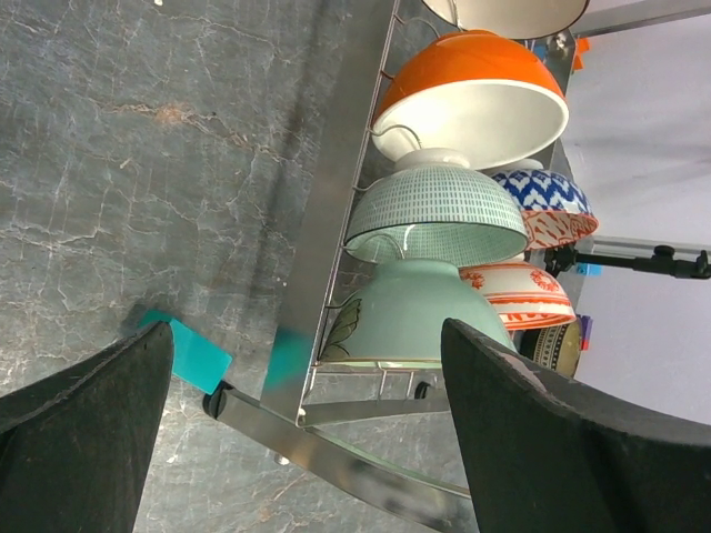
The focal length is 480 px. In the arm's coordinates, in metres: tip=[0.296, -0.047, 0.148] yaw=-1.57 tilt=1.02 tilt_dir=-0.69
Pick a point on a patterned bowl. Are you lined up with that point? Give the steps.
Patterned bowl: pixel (560, 219)
Spot straight below the gripper: (110, 274)
Offset right in the picture ≈ 0.279 m
Offset up in the picture ≈ 0.019 m
Picture right, in the arm's axes = (cos(yaw), sin(yaw)) = (cos(-1.57), sin(-1.57)) = (0.001, -1.000)
Picture up, in the arm's axes = (-sin(yaw), cos(yaw)) = (1.000, 0.001)
Move = offset right · picture right + offset up · picture up = 0.279 · (0.001, -1.000) + 0.019 · (1.000, 0.001) = (0.019, -0.279) m
Target = tip + move = (0.296, -0.047) + (0.019, -0.279) = (0.315, -0.326) m
Distance to move = √(0.019² + (-0.279)²) = 0.280 m
Lined up (within 0.02 m)? 0.280 ≥ 0.02, so no
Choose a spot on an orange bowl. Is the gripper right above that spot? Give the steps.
Orange bowl: pixel (454, 111)
Spot straight below the gripper: (110, 274)
Offset right in the picture ≈ 0.203 m
Offset up in the picture ≈ 0.093 m
Picture right, in the arm's axes = (cos(yaw), sin(yaw)) = (cos(-1.57), sin(-1.57)) = (0.001, -1.000)
Picture up, in the arm's axes = (-sin(yaw), cos(yaw)) = (1.000, 0.001)
Move = offset right · picture right + offset up · picture up = 0.203 · (0.001, -1.000) + 0.093 · (1.000, 0.001) = (0.093, -0.203) m
Target = tip + move = (0.296, -0.047) + (0.093, -0.203) = (0.389, -0.250) m
Distance to move = √(0.093² + (-0.203)²) = 0.223 m
Lined up (within 0.02 m)? 0.223 ≥ 0.02, so no
